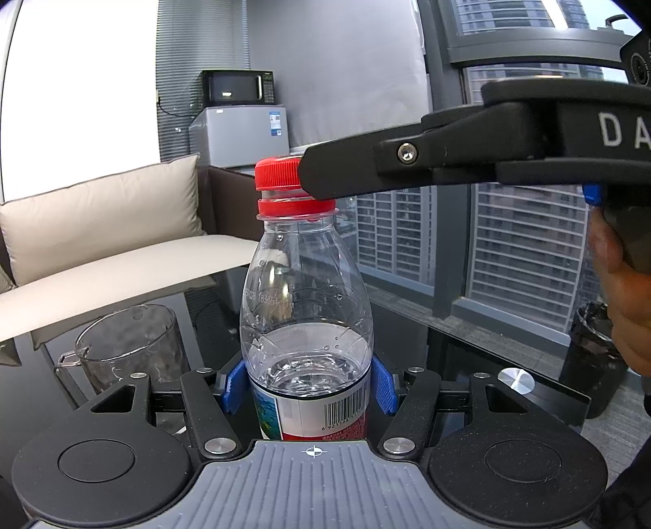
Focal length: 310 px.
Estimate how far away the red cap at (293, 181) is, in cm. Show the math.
Actual span ≈ 2.4 cm
Endpoints: (292, 156), (296, 216)
Apparent span = sqrt((296 - 292)^2 + (216 - 156)^2) = 60 px
Distance from the camera = focal length * actual span / apparent span = 310 * 2.4 / 60 = 12.4 cm
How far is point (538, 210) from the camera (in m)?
0.841
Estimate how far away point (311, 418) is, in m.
0.127
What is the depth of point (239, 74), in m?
1.458
